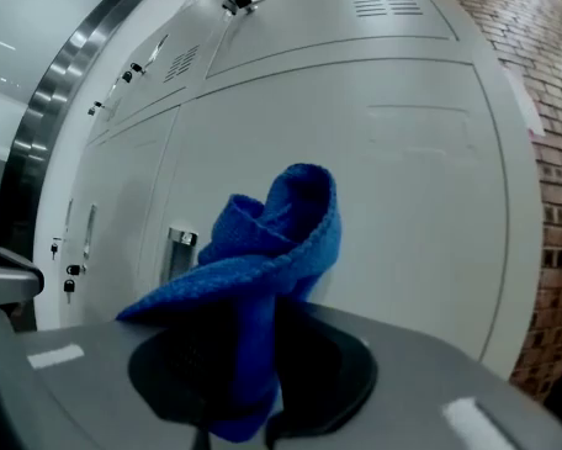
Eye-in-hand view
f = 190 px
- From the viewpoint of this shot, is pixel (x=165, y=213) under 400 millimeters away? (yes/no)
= Yes
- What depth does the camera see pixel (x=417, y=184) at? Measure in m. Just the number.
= 0.091
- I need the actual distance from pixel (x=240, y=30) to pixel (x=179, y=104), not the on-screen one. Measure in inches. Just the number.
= 5.3
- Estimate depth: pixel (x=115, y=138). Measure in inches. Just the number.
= 10.3
